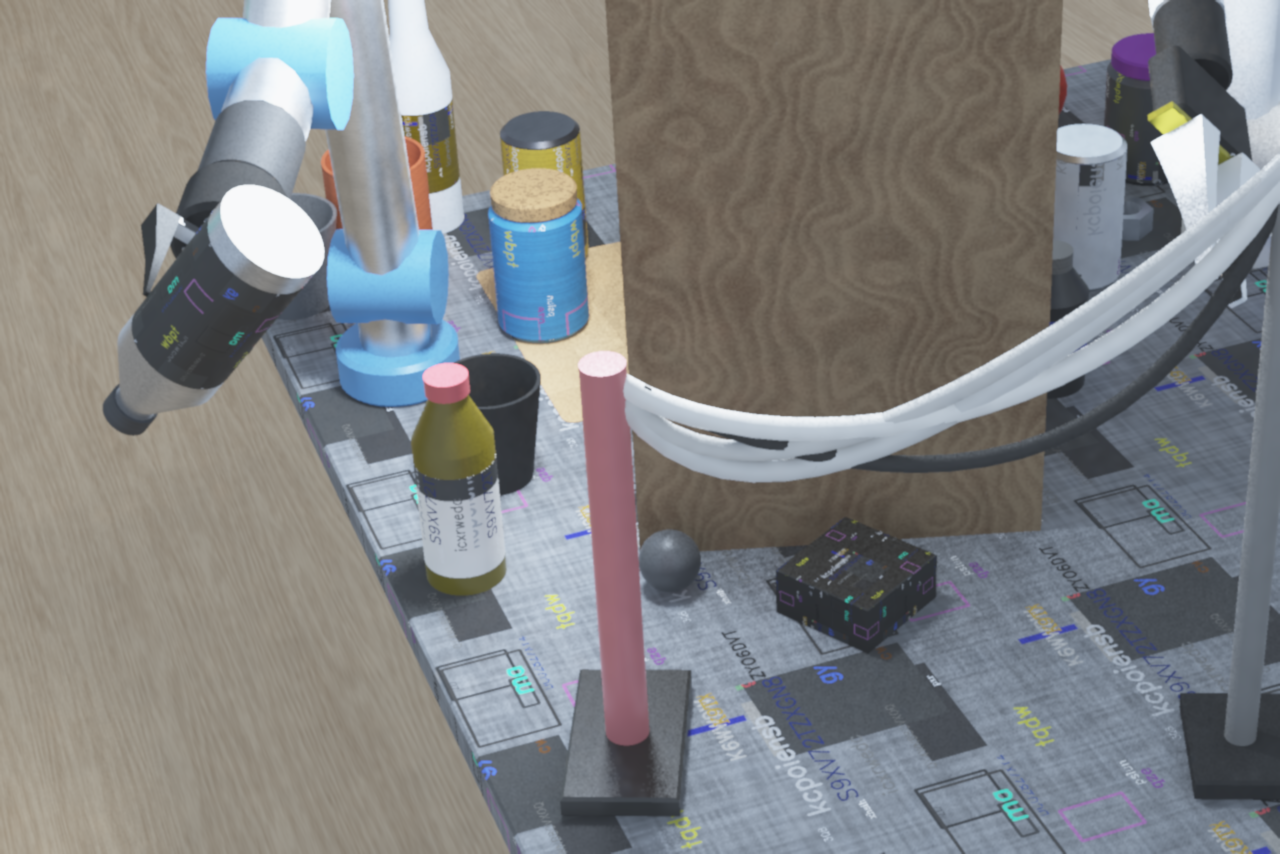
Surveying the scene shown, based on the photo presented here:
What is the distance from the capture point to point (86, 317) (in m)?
3.39

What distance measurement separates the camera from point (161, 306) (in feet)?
4.69

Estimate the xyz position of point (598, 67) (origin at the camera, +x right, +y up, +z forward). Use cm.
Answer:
(-6.5, 56.3, 397.7)

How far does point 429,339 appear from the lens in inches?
77.55

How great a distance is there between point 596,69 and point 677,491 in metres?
2.30

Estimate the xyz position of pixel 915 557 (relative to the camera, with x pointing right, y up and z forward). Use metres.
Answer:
(0.184, -0.087, 1.698)

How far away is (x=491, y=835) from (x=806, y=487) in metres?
0.86

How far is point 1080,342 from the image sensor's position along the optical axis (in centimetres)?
141.1

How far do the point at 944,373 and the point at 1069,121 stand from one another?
0.68m

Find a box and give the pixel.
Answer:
[856, 584]

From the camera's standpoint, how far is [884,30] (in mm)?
1571

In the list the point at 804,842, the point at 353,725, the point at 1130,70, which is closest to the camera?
the point at 804,842

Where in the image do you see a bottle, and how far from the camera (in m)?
(457,487), 1.701 m

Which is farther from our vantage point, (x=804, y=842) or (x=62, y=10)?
(x=62, y=10)

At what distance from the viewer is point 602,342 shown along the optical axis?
202.5 centimetres

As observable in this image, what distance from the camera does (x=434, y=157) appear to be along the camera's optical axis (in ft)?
7.07

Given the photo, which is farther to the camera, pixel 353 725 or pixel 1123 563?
pixel 353 725

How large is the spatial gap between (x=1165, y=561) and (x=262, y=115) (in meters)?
0.68

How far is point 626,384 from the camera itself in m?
1.45
